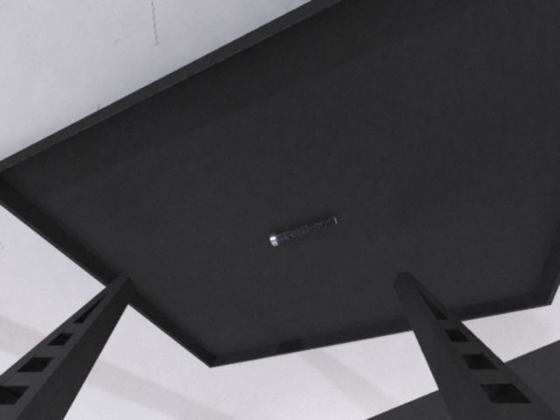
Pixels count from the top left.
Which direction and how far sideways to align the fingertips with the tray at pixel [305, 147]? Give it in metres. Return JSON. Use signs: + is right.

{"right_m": 0.017}

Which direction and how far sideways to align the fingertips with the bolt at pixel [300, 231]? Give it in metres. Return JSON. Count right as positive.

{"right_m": 0.017}

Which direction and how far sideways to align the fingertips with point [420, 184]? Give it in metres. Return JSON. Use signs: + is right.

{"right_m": 0.067}

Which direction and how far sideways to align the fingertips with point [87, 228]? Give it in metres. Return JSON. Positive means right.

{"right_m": -0.088}

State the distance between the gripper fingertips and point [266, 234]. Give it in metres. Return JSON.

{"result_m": 0.026}

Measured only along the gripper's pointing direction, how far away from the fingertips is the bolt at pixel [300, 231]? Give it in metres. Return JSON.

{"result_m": 0.021}

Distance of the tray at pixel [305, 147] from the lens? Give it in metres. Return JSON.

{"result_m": 0.093}

